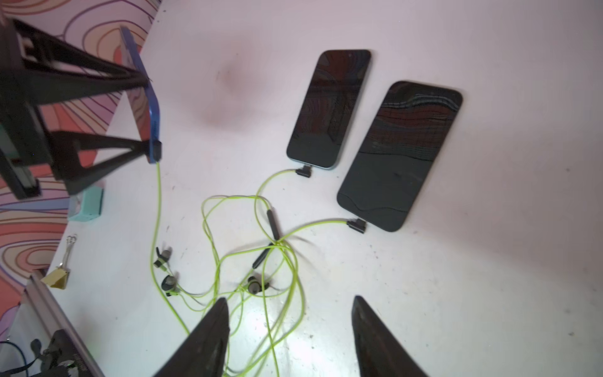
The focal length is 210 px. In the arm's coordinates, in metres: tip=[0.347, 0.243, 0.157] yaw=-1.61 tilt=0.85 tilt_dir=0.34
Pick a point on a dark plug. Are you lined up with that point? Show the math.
Dark plug: pixel (157, 150)
Going straight down, the gripper lands at: (344, 281)
Error right in the image ≈ -0.158 m
Error up in the image ≈ 0.116 m
Image right, in the arm's axes = (cos(yaw), sin(yaw)) = (cos(-1.61), sin(-1.61)) = (-0.039, -0.999)
Image up, in the arm's axes = (-sin(yaw), cos(yaw)) = (0.999, -0.039)
Move = error right * image right + error up * image up = -0.158 * (-0.039, -0.999) + 0.116 * (0.999, -0.039) = (0.122, 0.153) m
Target = tip + move = (0.347, 0.243) + (0.122, 0.153) = (0.469, 0.396) m
Distance to move = sqrt(0.122^2 + 0.153^2) = 0.196 m
Lined up (within 0.02 m)? 0.196 >= 0.02, so no
